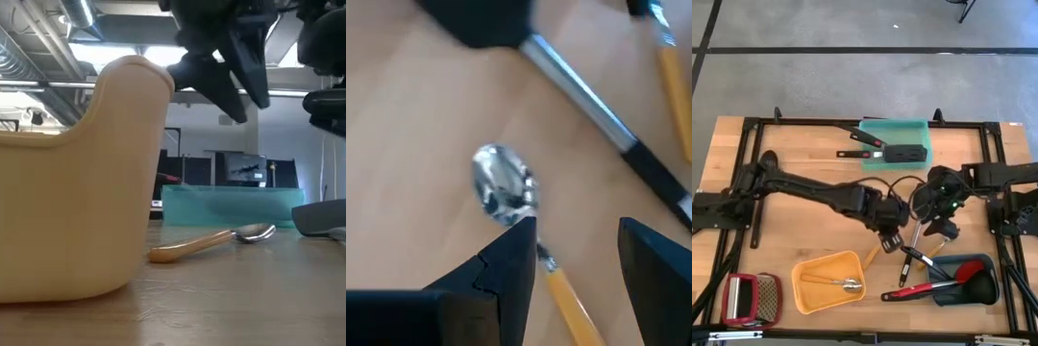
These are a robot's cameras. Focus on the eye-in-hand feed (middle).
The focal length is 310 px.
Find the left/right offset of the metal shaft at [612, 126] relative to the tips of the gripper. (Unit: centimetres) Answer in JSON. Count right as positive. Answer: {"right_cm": 3.9}
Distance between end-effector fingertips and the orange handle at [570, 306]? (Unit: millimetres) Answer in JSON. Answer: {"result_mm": 136}
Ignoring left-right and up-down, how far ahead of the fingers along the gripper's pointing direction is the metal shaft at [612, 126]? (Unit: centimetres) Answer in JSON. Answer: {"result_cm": 13.9}
